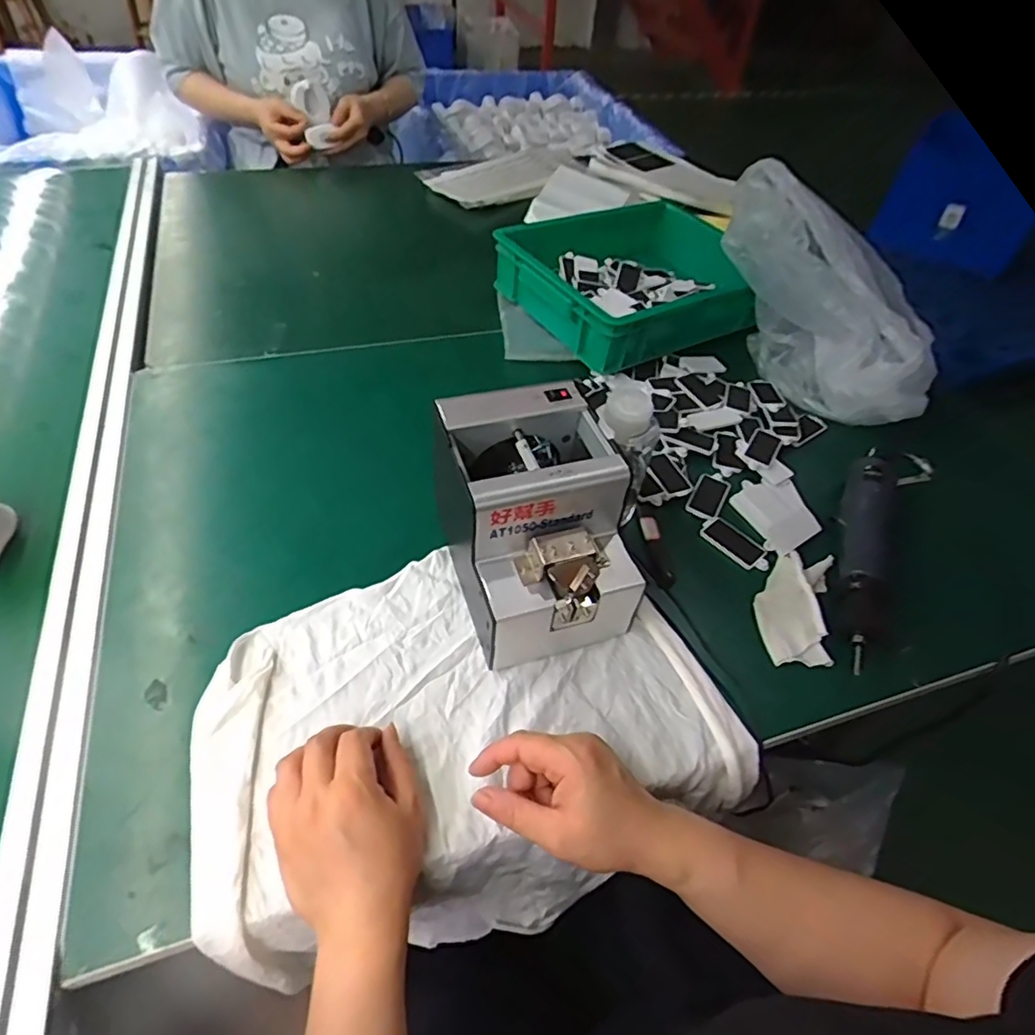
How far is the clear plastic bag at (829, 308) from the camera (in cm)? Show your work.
Edges: (736, 182), (922, 414)
Real size ~ 35.6 cm
Apparent size = sqrt((922 - 736)**2 + (414 - 182)**2) = 297 px
Focal length ~ 600 px
Distance = focal length * real size / apparent size = 600 * 35.6 / 297 = 71.9 cm
